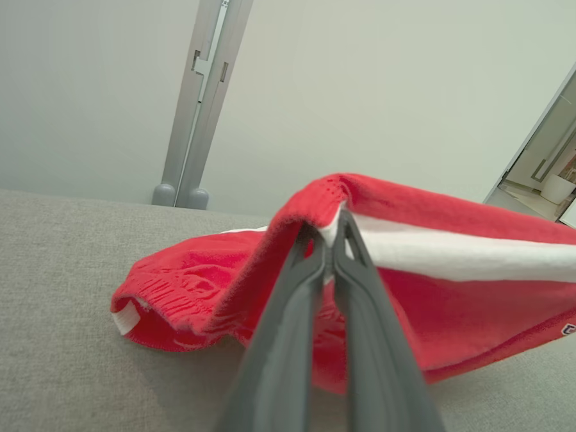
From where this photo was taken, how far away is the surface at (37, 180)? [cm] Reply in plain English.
The distance from the camera to the surface at (37, 180) is 57.3 cm.
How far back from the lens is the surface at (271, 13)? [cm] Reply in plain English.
The camera is separated from the surface at (271, 13) by 53.4 cm.
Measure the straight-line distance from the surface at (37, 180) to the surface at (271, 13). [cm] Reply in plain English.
The actual distance between the surface at (37, 180) and the surface at (271, 13) is close to 50.3 cm.
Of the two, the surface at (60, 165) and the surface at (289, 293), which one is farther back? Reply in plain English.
Comparing the surface at (289, 293) and the surface at (60, 165), the more distant object is the surface at (60, 165).
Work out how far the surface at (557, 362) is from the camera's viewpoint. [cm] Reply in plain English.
The range from the camera to the surface at (557, 362) is 35.4 cm.
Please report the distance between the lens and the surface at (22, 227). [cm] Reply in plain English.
Looking through the camera, the surface at (22, 227) is about 26.4 cm away.
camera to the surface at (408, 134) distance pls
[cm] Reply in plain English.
Measured from the camera, the surface at (408, 134) is 77.6 cm away.
